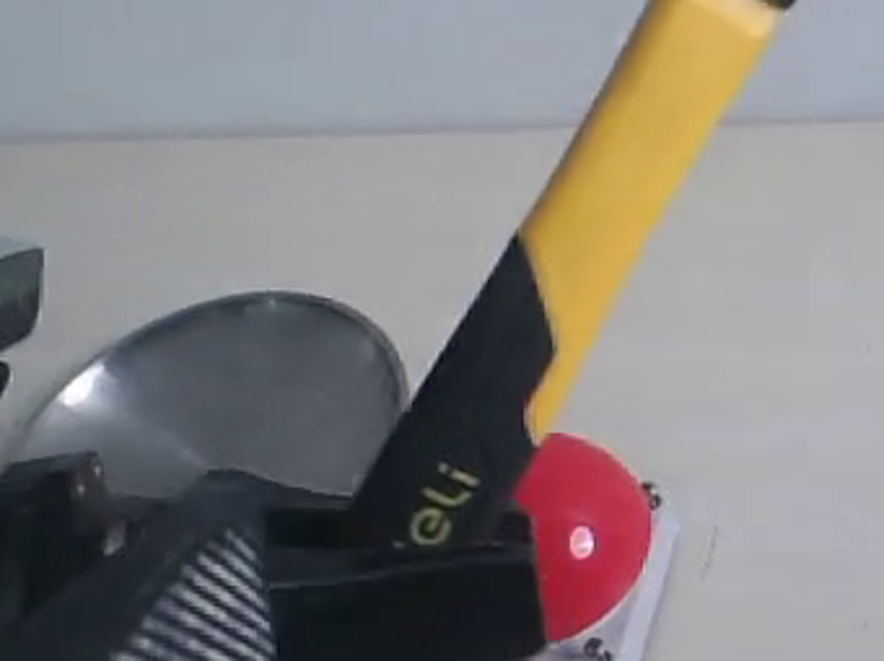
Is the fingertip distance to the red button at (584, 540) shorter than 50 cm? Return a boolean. True
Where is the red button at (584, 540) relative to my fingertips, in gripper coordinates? Left 0.3 cm; down 20.5 cm; forward 30.4 cm
